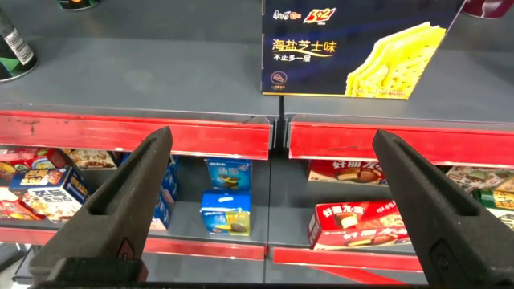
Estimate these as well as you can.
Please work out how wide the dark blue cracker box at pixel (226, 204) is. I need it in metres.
0.093 m.
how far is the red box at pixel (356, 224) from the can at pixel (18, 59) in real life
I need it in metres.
0.548 m.
